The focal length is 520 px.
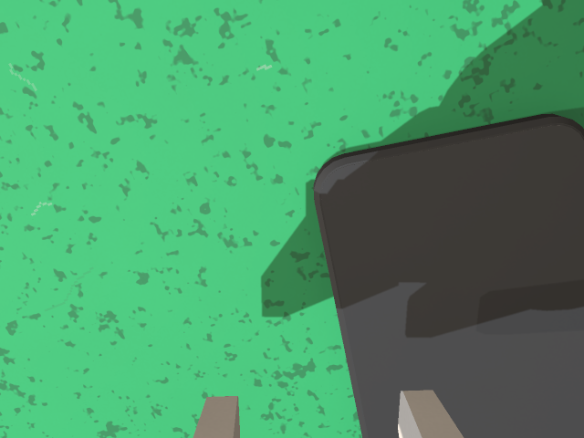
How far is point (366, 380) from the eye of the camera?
0.163 metres

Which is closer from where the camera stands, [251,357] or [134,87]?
[134,87]

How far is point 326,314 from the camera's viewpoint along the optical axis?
0.165 m

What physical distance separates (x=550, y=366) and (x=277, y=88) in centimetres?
11.7

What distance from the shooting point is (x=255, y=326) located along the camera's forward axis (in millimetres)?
166

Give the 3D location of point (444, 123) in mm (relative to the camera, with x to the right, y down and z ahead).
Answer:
(42, -26, 144)

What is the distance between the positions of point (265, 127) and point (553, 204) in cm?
8.2

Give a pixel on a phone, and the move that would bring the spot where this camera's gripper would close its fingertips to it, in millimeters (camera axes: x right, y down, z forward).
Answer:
[463, 276], offset (42, -30, 24)

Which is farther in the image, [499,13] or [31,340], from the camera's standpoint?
[31,340]

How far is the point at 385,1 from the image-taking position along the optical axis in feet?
0.440

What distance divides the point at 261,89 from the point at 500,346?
10.3cm

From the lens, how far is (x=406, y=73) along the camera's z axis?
140mm

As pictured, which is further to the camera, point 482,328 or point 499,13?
point 482,328

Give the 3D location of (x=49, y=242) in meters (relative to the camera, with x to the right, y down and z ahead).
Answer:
(-0.073, 0.007, 0.158)

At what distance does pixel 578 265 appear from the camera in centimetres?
14.8

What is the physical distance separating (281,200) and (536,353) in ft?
0.295

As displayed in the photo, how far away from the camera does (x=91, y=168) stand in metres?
0.150

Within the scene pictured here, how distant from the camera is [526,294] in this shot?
0.498 feet
